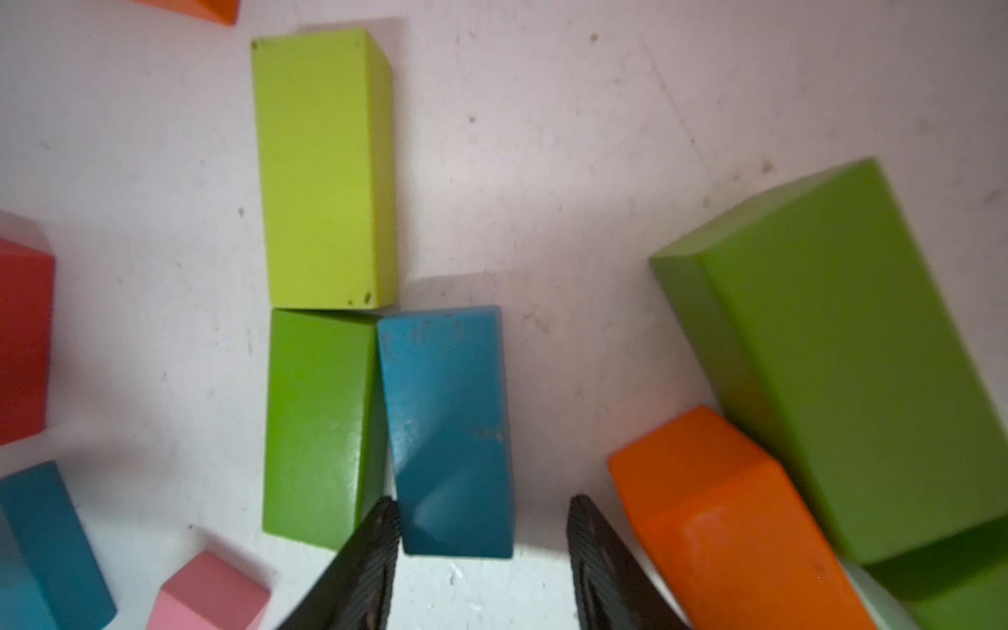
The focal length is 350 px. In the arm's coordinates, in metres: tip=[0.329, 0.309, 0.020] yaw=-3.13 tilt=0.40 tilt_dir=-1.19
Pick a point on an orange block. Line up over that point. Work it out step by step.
Orange block: pixel (726, 519)
Where the gripper would land: (489, 515)
Offset right in the image ≈ 0.047 m
Offset up in the image ≈ 0.018 m
Image right, in the arm's axes = (cos(yaw), sin(yaw)) = (cos(-3.13), sin(-3.13)) = (-1.000, -0.012)
Image up, in the arm's axes = (-sin(yaw), cos(yaw)) = (0.012, -1.000)
Move = offset right × image right + offset up × image up = 0.047 × (-1.000, -0.012) + 0.018 × (0.012, -1.000) = (-0.047, -0.019) m
New position = tip + move = (0.329, 0.309) + (-0.047, -0.019) = (0.282, 0.290) m
Distance to move = √((-0.047)² + (-0.019)²) = 0.051 m
Lined up before the move (within 0.02 m)? 0.051 ≥ 0.02, so no
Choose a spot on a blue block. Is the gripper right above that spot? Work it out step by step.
Blue block: pixel (447, 430)
Where the gripper would land: (489, 515)
Offset right in the image ≈ -0.011 m
Offset up in the image ≈ 0.024 m
Image right, in the arm's axes = (cos(yaw), sin(yaw)) = (cos(-3.13), sin(-3.13)) = (-1.000, -0.012)
Image up, in the arm's axes = (-sin(yaw), cos(yaw)) = (0.012, -1.000)
Move = offset right × image right + offset up × image up = -0.011 × (-1.000, -0.012) + 0.024 × (0.012, -1.000) = (0.011, -0.024) m
New position = tip + move = (0.329, 0.309) + (0.011, -0.024) = (0.340, 0.285) m
Distance to move = √(0.011² + (-0.024)²) = 0.026 m
Lined up (within 0.02 m)? 0.026 ≥ 0.02, so no
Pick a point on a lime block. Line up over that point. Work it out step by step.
Lime block: pixel (327, 169)
Where the gripper would land: (489, 515)
Offset right in the image ≈ -0.038 m
Offset up in the image ≈ 0.083 m
Image right, in the arm's axes = (cos(yaw), sin(yaw)) = (cos(-3.13), sin(-3.13)) = (-1.000, -0.012)
Image up, in the arm's axes = (-sin(yaw), cos(yaw)) = (0.012, -1.000)
Move = offset right × image right + offset up × image up = -0.038 × (-1.000, -0.012) + 0.083 × (0.012, -1.000) = (0.039, -0.083) m
New position = tip + move = (0.329, 0.309) + (0.039, -0.083) = (0.368, 0.226) m
Distance to move = √(0.039² + (-0.083)²) = 0.092 m
Lined up before the move (within 0.02 m)? 0.092 ≥ 0.02, so no
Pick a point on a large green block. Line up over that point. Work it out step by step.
Large green block: pixel (851, 355)
Where the gripper would land: (489, 515)
Offset right in the image ≈ 0.065 m
Offset up in the image ≈ 0.048 m
Image right, in the arm's axes = (cos(yaw), sin(yaw)) = (cos(-3.13), sin(-3.13)) = (-1.000, -0.012)
Image up, in the arm's axes = (-sin(yaw), cos(yaw)) = (0.012, -1.000)
Move = offset right × image right + offset up × image up = 0.065 × (-1.000, -0.012) + 0.048 × (0.012, -1.000) = (-0.064, -0.049) m
New position = tip + move = (0.329, 0.309) + (-0.064, -0.049) = (0.265, 0.260) m
Distance to move = √((-0.064)² + (-0.049)²) = 0.081 m
Lined up before the move (within 0.02 m)? 0.081 ≥ 0.02, so no
